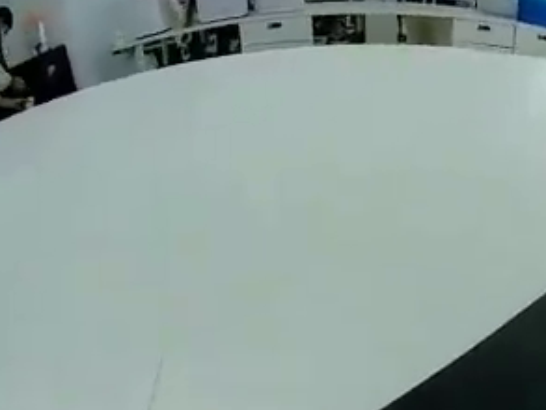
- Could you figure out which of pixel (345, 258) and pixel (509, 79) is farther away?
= pixel (509, 79)
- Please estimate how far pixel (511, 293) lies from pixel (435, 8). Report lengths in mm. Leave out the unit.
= 2580
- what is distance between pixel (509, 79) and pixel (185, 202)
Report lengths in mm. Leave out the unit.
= 566
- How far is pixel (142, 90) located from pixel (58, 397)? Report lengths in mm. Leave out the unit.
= 642
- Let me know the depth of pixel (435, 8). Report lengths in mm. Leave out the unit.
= 2183
